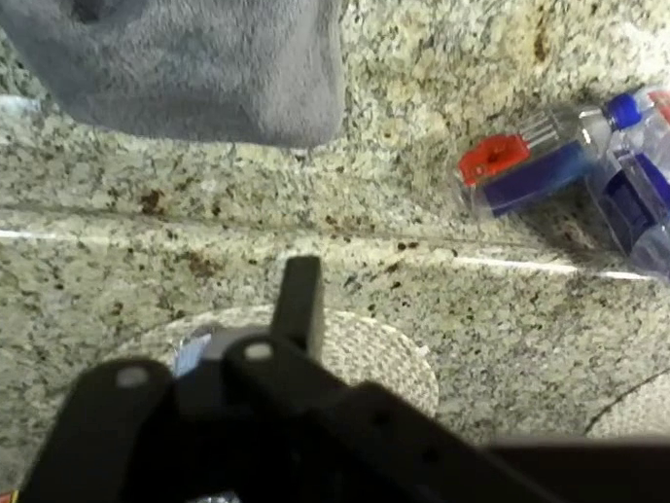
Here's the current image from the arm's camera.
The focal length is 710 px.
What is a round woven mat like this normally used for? It is normally placed under dishes to protect the surface.
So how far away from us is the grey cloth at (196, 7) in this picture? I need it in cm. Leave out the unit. 41.7
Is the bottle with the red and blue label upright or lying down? Lying down
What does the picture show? A dark gripper is over a speckled stone counter with a grey cloth, clear plastic bottles and round woven mats.
